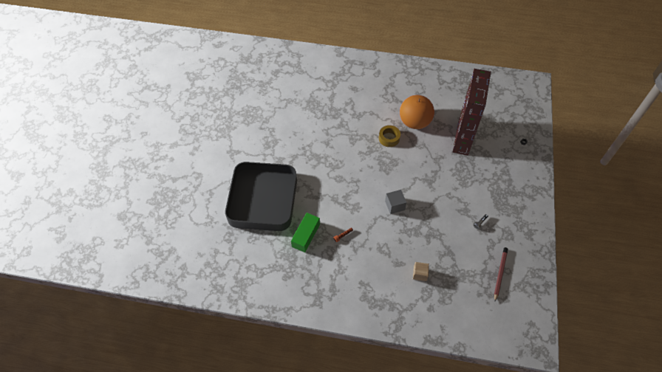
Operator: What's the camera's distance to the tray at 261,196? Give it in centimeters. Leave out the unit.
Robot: 117.1
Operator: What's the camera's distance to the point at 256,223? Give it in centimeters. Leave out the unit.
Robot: 111.0
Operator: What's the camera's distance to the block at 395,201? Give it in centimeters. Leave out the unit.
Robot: 112.7
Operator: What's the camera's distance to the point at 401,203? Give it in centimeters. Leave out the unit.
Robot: 112.5
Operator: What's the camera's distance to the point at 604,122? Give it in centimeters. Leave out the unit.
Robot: 221.0
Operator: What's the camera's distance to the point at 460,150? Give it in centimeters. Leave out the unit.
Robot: 121.6
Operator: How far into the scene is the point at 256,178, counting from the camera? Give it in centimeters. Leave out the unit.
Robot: 119.4
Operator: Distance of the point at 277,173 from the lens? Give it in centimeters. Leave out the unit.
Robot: 120.1
